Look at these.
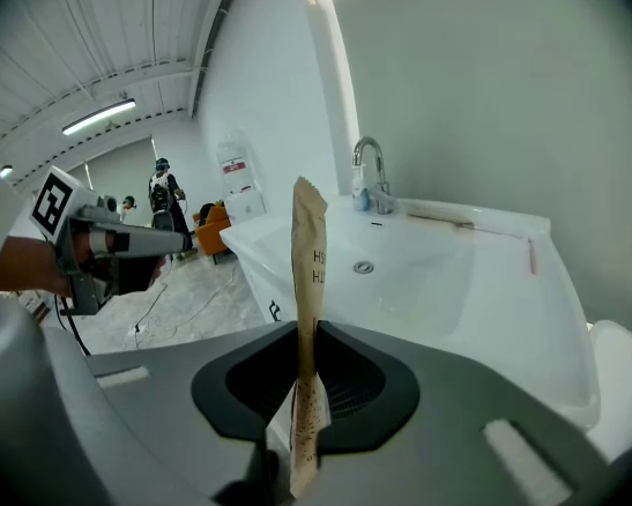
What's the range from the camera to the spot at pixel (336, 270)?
59.4 cm
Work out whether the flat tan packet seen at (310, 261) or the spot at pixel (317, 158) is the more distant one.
The spot at pixel (317, 158)
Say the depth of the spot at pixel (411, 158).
59.6 cm
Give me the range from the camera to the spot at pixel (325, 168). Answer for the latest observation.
76.7 cm
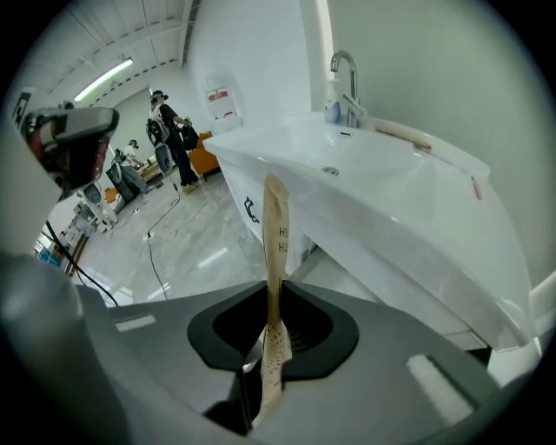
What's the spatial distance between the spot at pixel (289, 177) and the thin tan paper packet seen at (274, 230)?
10.3 cm
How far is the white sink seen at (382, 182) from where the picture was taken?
34.9 cm
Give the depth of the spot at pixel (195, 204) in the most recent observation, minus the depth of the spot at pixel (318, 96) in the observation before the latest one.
97.1 cm
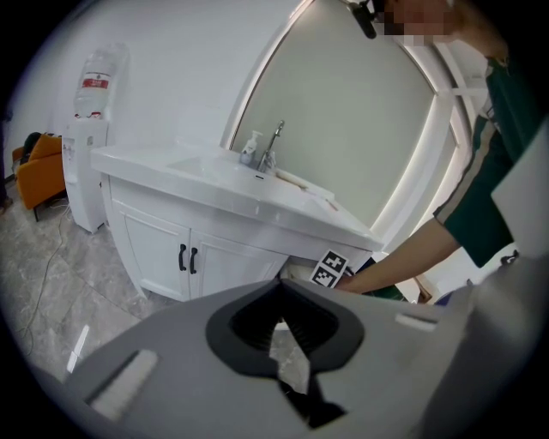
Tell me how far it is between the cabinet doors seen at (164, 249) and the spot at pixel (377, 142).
146.5 cm
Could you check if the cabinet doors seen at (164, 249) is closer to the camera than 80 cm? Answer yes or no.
Yes
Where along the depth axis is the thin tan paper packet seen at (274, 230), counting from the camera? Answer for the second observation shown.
10.9 cm
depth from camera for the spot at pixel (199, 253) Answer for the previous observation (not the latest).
101.2 cm
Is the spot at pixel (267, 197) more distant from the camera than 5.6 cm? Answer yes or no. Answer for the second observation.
Yes
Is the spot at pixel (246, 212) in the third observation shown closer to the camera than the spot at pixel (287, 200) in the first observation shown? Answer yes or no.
Yes
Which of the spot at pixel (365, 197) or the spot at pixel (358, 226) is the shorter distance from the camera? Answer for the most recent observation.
The spot at pixel (358, 226)
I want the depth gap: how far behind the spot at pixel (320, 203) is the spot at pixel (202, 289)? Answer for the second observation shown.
62.6 cm
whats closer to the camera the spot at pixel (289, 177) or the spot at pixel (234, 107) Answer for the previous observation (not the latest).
The spot at pixel (289, 177)
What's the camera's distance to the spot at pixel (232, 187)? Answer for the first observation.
143.4 cm
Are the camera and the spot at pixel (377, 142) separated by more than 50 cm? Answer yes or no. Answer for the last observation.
Yes
